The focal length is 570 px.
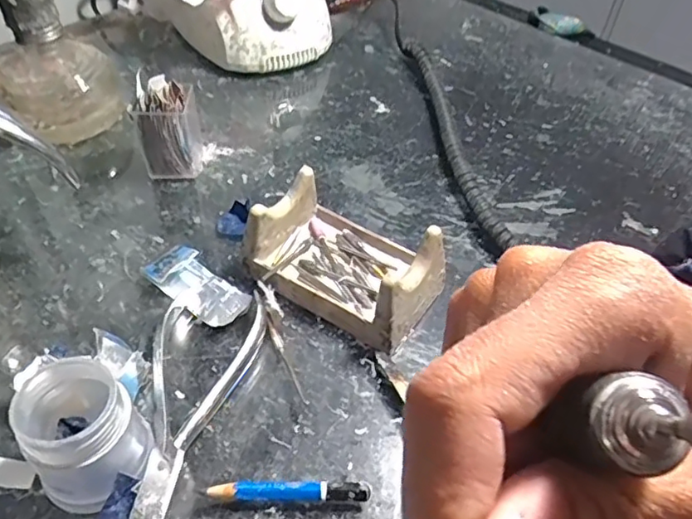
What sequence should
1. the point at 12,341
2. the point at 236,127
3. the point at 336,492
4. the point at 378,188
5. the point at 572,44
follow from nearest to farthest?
1. the point at 336,492
2. the point at 12,341
3. the point at 378,188
4. the point at 236,127
5. the point at 572,44

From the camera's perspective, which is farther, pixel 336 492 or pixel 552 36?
pixel 552 36

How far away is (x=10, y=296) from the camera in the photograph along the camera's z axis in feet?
0.983

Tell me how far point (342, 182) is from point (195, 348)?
0.502 feet

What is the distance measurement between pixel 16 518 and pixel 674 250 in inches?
11.48

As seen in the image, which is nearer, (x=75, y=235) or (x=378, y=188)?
(x=75, y=235)

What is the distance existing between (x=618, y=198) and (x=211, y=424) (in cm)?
29.4

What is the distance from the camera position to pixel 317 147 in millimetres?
404

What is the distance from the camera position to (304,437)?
0.255m

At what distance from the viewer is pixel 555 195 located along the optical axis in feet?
1.236

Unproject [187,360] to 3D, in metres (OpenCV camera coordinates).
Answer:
(-0.078, 0.049, 0.279)

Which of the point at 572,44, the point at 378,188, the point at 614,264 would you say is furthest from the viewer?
the point at 572,44

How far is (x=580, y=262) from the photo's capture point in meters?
0.110

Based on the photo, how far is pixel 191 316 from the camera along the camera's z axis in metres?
0.295

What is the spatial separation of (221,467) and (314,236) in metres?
0.138

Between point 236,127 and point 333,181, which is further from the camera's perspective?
point 236,127

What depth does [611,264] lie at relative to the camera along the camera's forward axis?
0.108 m

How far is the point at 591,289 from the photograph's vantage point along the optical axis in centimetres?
10.5

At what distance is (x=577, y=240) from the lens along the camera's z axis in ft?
1.151

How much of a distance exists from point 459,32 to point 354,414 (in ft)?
1.337

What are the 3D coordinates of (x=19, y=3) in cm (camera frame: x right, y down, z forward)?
(-19.6, -15.4, 34.2)

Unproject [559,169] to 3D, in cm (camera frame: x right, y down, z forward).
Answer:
(14.9, -6.3, 39.8)

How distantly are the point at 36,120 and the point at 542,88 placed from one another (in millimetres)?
387
